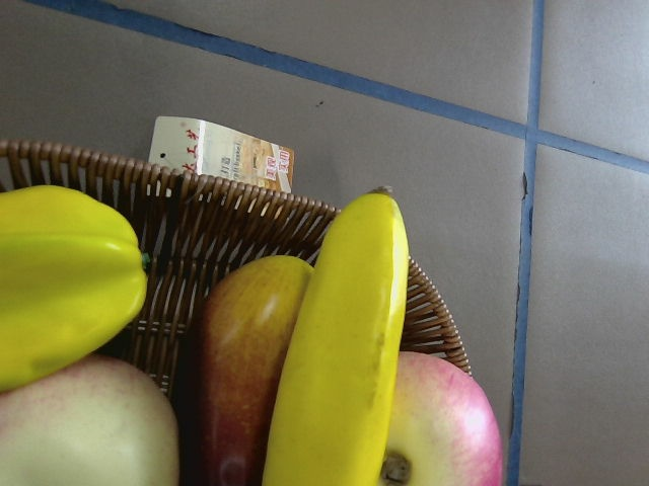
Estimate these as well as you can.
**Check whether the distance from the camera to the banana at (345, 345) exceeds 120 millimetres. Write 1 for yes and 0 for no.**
1

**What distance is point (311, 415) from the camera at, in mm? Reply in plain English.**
From where the picture was taken, point (311, 415) is about 151 millimetres away.

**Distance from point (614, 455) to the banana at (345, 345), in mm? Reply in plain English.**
From the banana at (345, 345) to point (614, 455) it is 304 millimetres.

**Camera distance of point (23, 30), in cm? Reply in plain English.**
Looking through the camera, point (23, 30) is about 21.0 centimetres away.

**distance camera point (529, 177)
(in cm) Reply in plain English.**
Looking through the camera, point (529, 177) is about 32.4 centimetres away.

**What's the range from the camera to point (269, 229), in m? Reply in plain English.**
The camera is separated from point (269, 229) by 0.215 metres.

